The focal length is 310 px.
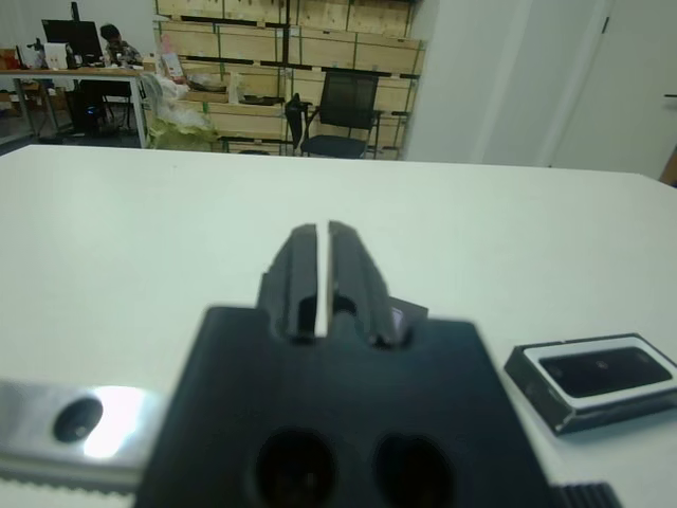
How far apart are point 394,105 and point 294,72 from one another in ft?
2.974

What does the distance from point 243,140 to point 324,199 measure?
7.818 ft

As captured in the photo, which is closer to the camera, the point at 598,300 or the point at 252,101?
the point at 598,300

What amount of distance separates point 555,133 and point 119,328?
350.1 centimetres

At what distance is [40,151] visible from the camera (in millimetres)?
563

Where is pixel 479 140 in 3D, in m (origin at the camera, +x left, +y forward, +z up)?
(-1.420, 2.770, 1.020)

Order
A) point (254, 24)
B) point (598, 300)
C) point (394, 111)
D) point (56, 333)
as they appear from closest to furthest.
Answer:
1. point (56, 333)
2. point (598, 300)
3. point (254, 24)
4. point (394, 111)

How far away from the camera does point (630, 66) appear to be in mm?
2120

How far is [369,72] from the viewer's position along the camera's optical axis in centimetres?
243.0

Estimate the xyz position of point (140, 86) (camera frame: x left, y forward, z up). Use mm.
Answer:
(1397, 2415, 1313)

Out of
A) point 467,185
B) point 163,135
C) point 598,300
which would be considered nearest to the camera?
point 598,300

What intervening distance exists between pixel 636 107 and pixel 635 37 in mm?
502

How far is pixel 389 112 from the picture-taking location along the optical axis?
9.172ft

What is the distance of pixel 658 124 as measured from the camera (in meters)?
1.983

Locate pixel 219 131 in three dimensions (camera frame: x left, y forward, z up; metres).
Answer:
(0.809, 2.517, 0.994)

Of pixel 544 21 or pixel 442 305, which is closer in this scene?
pixel 442 305

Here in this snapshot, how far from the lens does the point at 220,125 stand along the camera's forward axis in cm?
249.8

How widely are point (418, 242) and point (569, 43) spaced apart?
10.477 feet

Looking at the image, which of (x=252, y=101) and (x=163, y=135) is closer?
(x=163, y=135)

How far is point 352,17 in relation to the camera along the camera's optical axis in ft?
8.345

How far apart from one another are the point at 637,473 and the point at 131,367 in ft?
0.939

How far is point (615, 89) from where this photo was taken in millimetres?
2240

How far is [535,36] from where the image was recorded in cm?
237.7
